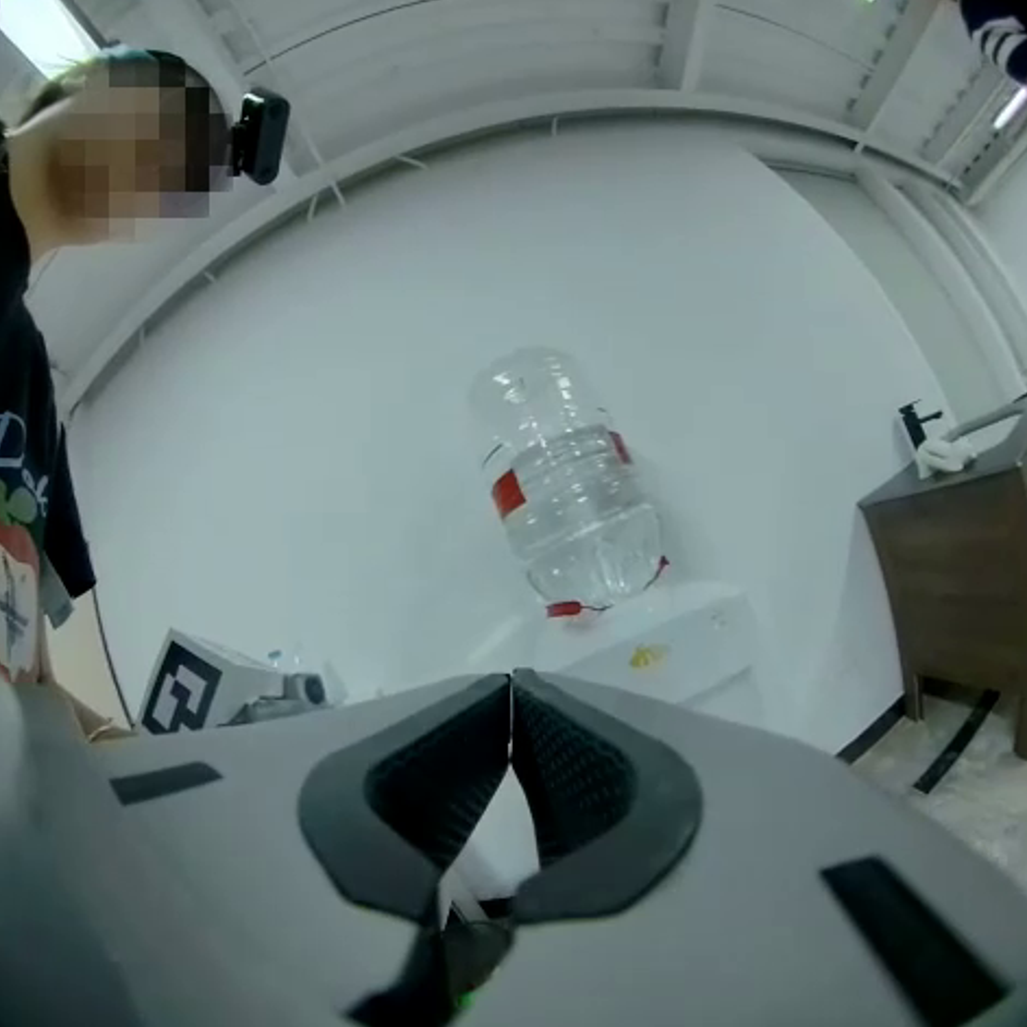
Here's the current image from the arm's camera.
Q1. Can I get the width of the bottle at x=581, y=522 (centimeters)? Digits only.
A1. 21.4

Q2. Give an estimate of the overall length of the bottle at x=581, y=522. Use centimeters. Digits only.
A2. 41.3

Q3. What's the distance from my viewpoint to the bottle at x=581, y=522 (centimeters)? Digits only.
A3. 45.5

